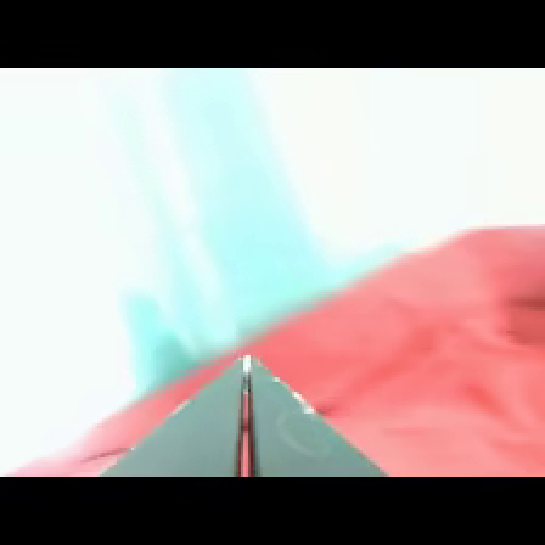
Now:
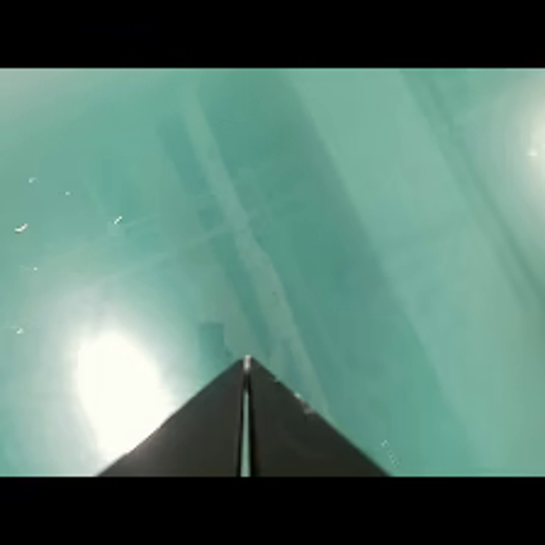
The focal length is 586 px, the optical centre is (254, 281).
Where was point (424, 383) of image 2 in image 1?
out of view
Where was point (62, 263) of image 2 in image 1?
out of view
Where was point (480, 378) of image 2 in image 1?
out of view
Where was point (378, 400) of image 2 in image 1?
out of view
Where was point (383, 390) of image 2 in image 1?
out of view
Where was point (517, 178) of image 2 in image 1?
out of view
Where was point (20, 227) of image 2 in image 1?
out of view
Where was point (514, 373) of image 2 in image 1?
out of view
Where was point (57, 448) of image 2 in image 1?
out of view
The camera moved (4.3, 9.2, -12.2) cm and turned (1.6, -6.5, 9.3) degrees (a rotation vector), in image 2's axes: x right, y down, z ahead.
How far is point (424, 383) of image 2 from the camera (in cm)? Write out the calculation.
In image 1: out of view, so can't triangulate
Depth: about 45.6 cm
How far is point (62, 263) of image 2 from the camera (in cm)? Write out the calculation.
In image 1: out of view, so can't triangulate
Depth: about 46.2 cm
